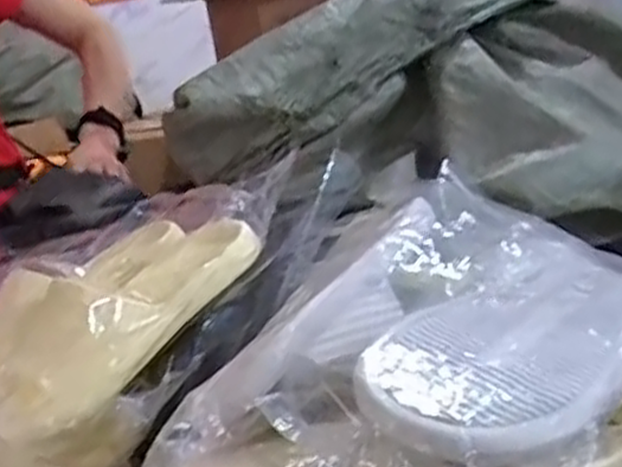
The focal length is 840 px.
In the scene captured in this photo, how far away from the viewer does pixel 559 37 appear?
3.118 ft

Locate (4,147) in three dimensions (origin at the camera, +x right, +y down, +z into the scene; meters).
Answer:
(-0.412, -0.115, 1.153)

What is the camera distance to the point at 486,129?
2.751 ft

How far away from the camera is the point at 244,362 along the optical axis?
447 mm

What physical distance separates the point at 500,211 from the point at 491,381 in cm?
28.3

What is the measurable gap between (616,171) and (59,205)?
58.5 centimetres

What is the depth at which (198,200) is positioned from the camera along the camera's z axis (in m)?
0.781

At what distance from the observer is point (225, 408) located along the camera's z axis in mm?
438

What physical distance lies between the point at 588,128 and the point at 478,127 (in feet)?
0.347

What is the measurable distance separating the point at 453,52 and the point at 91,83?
1.817 feet

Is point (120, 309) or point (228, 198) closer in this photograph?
point (120, 309)

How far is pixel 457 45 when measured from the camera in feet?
2.875

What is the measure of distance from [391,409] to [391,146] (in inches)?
21.41

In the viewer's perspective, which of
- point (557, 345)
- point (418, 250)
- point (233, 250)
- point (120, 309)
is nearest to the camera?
point (557, 345)

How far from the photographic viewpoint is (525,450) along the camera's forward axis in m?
0.365

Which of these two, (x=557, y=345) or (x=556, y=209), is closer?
(x=557, y=345)

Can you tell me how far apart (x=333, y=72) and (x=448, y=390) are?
0.539 meters

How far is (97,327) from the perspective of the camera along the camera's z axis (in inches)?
23.17

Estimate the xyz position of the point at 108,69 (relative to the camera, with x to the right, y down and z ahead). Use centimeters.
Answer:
(-28.2, -22.8, 119.9)

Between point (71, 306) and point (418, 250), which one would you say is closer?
point (418, 250)

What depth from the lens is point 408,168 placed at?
0.837m

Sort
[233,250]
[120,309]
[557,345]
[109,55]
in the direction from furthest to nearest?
[109,55] > [233,250] > [120,309] > [557,345]

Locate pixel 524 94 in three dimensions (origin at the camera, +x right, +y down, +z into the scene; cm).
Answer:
(21.6, -14.1, 85.2)
